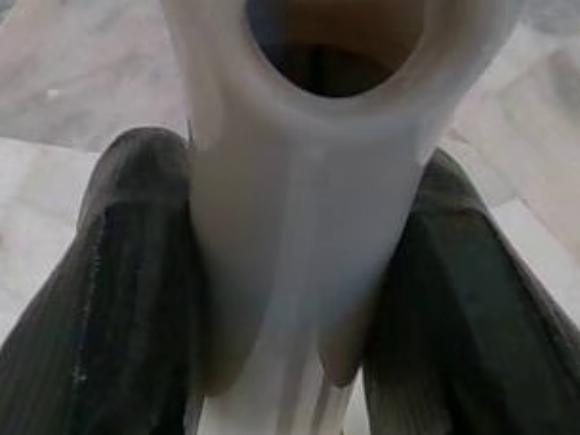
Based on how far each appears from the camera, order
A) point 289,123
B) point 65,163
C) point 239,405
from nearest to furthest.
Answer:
point 289,123, point 239,405, point 65,163

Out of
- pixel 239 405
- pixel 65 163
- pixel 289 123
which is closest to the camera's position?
pixel 289 123

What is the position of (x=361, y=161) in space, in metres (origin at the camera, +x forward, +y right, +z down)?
(0.063, 0.006, -0.005)

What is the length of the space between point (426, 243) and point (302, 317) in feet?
0.045

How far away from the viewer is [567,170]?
3.401ft

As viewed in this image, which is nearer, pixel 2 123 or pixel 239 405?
pixel 239 405

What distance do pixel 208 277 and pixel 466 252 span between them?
24 millimetres

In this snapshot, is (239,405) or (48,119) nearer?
(239,405)

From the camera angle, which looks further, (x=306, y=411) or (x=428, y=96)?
(x=306, y=411)

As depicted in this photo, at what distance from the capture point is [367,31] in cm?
6.9

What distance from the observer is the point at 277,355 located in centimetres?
8.2

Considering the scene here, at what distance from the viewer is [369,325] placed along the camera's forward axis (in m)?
0.085

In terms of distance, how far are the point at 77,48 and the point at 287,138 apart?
3.353 feet

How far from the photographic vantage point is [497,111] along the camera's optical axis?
1.066 meters

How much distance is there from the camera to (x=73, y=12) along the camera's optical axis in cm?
104.4

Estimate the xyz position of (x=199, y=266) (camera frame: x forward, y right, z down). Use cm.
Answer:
(7.4, -0.9, 0.5)

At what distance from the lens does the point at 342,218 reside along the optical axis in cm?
6.7

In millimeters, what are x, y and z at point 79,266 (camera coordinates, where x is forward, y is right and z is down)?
(68, -19, 4)

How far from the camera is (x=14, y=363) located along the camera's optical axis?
62 mm

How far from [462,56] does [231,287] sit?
0.030 m

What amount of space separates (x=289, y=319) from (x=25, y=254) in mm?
850

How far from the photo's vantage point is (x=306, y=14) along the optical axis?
6.9 centimetres

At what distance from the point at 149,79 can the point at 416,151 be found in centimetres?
97.9
